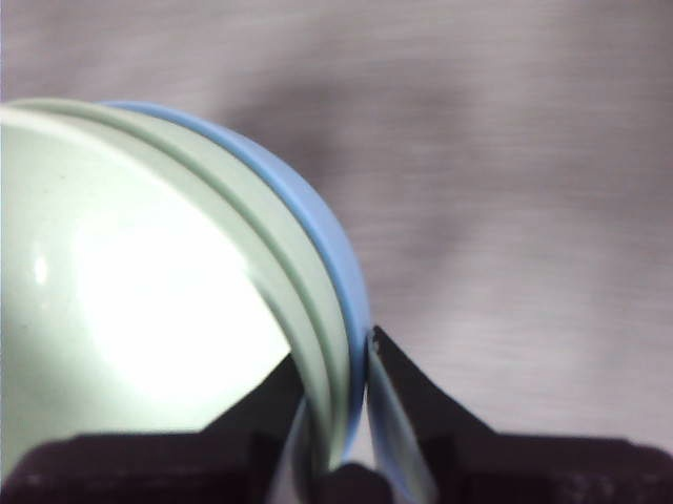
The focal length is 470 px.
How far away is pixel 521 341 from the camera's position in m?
0.191

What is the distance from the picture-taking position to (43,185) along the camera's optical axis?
134 millimetres

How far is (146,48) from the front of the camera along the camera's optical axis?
0.244 metres

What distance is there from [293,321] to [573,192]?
13.9cm

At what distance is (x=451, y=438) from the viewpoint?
6.4 cm

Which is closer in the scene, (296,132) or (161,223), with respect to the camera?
(161,223)

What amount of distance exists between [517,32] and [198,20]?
15.1cm

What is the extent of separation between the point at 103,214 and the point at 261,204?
0.066 m

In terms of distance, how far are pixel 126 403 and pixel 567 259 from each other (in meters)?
0.169

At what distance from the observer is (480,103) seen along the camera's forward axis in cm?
19.4

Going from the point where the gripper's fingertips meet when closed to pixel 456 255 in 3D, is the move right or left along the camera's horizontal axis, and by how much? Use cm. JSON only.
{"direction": "right", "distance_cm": 4.7}

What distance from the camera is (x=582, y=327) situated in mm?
185

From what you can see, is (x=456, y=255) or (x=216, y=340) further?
(x=456, y=255)

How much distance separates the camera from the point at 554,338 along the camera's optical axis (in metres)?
0.188

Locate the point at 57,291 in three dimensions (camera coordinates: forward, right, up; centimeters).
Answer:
(15.4, -9.3, -1.3)

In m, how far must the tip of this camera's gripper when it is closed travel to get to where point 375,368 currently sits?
0.028

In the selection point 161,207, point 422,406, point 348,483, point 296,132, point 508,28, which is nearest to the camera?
point 348,483

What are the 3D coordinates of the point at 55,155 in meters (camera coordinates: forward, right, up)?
(0.128, -0.078, 0.025)

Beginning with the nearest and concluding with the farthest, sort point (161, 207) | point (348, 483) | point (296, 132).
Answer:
point (348, 483), point (161, 207), point (296, 132)

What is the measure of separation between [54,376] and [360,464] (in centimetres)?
13.0

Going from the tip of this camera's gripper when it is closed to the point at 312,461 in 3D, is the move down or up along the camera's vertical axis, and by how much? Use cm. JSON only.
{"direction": "down", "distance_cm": 1.9}

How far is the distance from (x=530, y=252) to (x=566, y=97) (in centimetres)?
6.2

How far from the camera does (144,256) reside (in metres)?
0.147

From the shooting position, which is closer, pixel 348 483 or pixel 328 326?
pixel 348 483

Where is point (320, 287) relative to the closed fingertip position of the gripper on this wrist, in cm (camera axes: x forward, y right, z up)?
(-2.8, -0.5, 1.8)

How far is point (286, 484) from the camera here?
0.082 meters

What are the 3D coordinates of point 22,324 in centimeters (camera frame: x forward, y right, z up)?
(15.3, -10.4, -2.4)
